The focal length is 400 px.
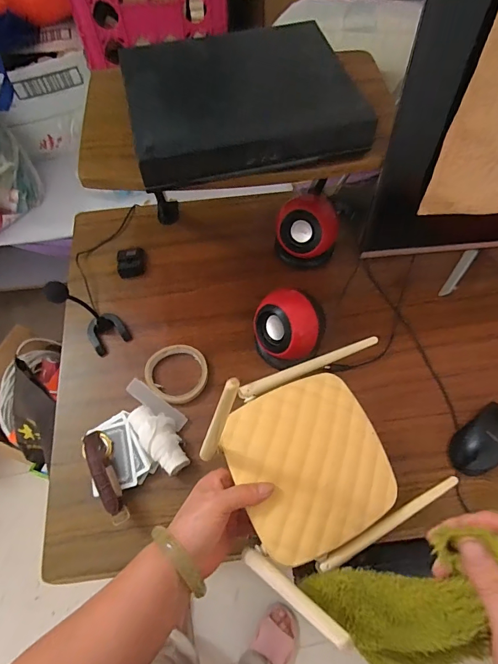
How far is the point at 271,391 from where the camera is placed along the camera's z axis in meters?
0.450

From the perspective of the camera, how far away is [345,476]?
42.3 cm

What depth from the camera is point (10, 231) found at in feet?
3.225

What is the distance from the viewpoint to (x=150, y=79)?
44.8 cm

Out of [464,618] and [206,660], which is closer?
[464,618]

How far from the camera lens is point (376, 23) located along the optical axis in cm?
73.8

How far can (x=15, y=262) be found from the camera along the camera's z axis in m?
1.498

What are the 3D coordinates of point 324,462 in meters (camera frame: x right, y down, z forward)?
(0.081, 0.139, 0.422)

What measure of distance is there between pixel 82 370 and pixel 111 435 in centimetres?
12.2

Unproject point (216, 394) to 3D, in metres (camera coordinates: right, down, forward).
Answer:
(-0.049, 0.092, 0.589)

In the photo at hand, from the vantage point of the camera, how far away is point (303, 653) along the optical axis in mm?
1050

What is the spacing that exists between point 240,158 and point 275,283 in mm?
260

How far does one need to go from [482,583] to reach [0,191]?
109.0 cm

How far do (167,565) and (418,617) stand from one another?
20.4cm

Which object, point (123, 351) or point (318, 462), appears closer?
point (318, 462)

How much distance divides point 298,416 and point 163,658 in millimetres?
504

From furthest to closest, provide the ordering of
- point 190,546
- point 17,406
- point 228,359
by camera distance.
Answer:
1. point 17,406
2. point 228,359
3. point 190,546

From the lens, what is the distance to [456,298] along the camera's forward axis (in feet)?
2.166

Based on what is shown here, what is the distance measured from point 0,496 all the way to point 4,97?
1108 mm

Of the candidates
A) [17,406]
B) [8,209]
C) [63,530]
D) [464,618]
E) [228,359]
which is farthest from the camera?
[8,209]

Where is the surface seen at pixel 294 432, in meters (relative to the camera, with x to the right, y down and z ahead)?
(0.049, 0.108, 0.427)

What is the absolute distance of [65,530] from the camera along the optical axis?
0.496 metres
